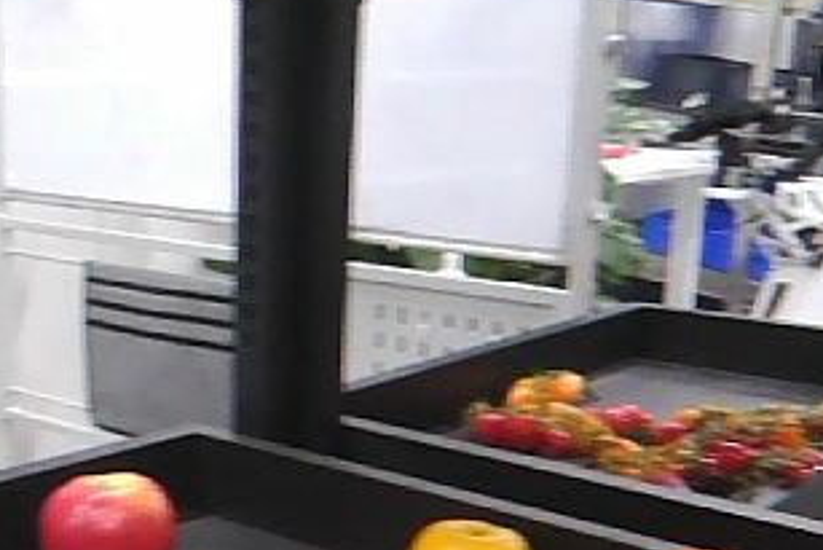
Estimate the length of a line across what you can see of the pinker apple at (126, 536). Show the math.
Actual size ≈ 9.1 cm
Edges: (41, 536), (175, 536)
Size in pixels = 175 - 41 = 134 px
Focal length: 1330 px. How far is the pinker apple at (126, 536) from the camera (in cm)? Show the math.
Depth = focal length * actual size / size in pixels = 1330 * 9.1 / 134 = 90.3 cm
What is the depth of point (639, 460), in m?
1.207
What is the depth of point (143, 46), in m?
2.083
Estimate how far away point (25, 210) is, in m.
2.358
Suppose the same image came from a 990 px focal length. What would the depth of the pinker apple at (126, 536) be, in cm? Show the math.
Depth = focal length * actual size / size in pixels = 990 * 9.1 / 134 = 67.2 cm
